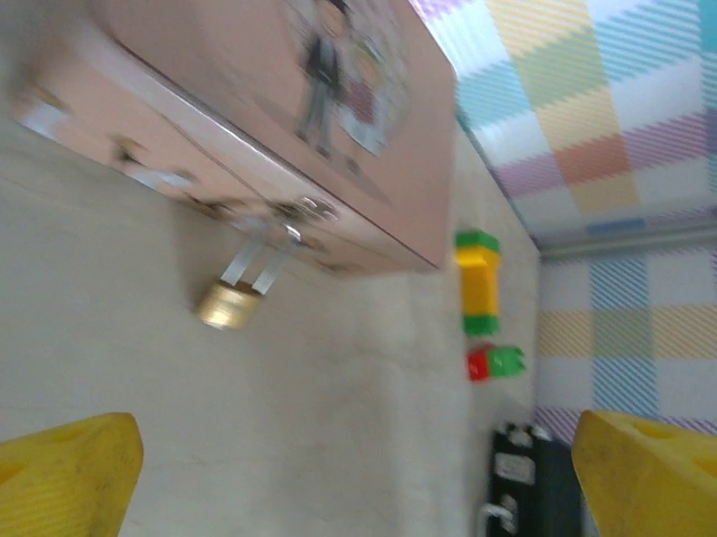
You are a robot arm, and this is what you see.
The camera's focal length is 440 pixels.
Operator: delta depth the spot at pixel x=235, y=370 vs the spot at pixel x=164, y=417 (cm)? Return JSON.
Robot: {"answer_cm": 3.7}
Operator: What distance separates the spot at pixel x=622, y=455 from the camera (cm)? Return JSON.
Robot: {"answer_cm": 7.8}
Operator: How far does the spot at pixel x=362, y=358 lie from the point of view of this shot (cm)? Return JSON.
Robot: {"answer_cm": 35.8}
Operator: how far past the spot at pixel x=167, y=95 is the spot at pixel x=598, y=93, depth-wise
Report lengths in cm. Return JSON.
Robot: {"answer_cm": 38.1}
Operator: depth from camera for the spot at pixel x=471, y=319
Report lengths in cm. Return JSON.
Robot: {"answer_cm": 51.2}
